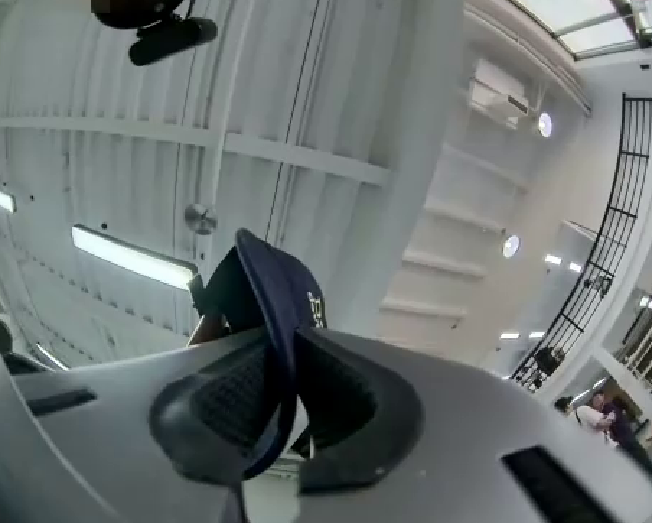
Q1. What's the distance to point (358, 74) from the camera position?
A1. ~107.4cm.

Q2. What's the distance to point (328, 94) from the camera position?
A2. ~112.3cm.

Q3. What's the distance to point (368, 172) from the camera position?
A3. ~116.6cm.

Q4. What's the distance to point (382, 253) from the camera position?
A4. ~137.5cm.

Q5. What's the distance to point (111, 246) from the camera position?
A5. ~109.9cm.

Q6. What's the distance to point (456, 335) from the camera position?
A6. ~648.8cm.

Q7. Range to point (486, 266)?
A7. ~587.5cm.

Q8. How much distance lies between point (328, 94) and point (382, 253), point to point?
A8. ~106.3cm.

